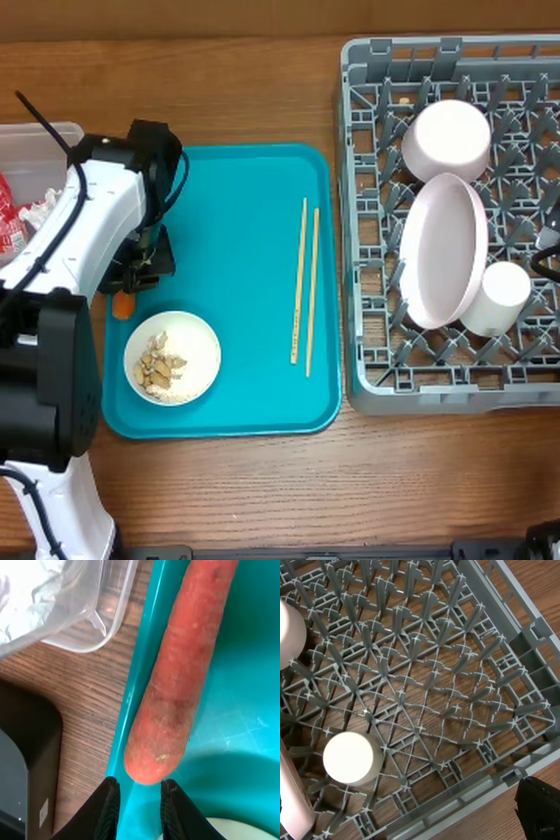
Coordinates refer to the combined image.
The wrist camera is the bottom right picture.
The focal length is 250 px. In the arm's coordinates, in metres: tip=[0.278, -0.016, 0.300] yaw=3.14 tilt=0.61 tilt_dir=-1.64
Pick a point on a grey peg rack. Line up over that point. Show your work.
Grey peg rack: pixel (556, 684)
Where the gripper would land: (389, 756)
Gap right in the image: about 0.238 m
Gap up in the image: about 0.104 m
Image right, in the arm's axes = (cos(yaw), sin(yaw)) = (cos(3.14), sin(3.14)) = (-1.000, 0.002)
Image up, in the arm's axes = (-sin(yaw), cos(yaw)) = (-0.002, -1.000)
Move = gap right * image right + gap up * image up = 0.238 * (-1.000, 0.002) + 0.104 * (-0.002, -1.000) = (-0.238, -0.104) m
Goal = tip + move = (0.278, -0.016) + (-0.238, -0.104) = (0.040, -0.120) m
Length of the move = sqrt((-0.238)^2 + (-0.104)^2) = 0.260 m
Lined up already (within 0.02 m)? 0.260 >= 0.02, so no
